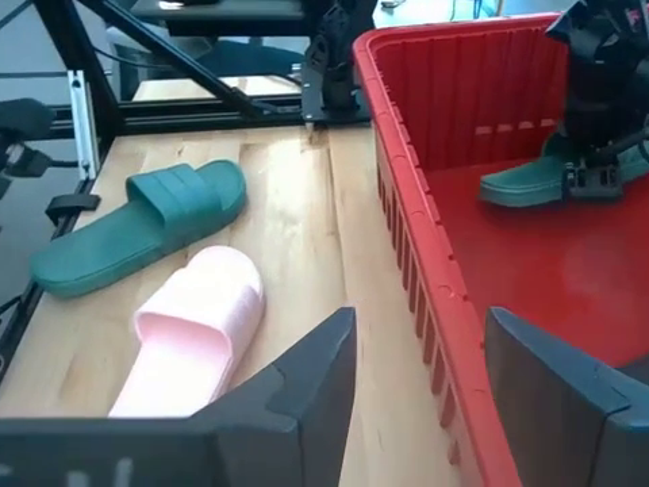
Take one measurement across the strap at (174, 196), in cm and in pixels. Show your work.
True size ≈ 8.5 cm
Edge pixels: (151, 173), (200, 222)
Size in the image = √((200 − 151)² + (222 − 173)²) = 69 px
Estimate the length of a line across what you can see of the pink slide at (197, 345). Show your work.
True size ≈ 10.2 cm
Edge pixels: (135, 314), (235, 364)
Size in the image = √((235 − 135)² + (364 − 314)²) = 112 px
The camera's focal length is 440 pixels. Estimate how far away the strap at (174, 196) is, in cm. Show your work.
Depth = focal length × true size ÷ size in the image = 440 × 8.5 ÷ 69 = 54.2 cm
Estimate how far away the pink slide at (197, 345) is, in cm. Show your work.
Depth = focal length × true size ÷ size in the image = 440 × 10.2 ÷ 112 = 40.1 cm
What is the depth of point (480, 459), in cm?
19.1
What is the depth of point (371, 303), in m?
0.49
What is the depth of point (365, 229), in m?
0.57
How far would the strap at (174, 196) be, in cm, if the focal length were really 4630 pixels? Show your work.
Depth = focal length × true size ÷ size in the image = 4630 × 8.5 ÷ 69 = 570.4 cm
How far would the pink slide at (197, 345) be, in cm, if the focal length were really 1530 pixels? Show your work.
Depth = focal length × true size ÷ size in the image = 1530 × 10.2 ÷ 112 = 139.3 cm
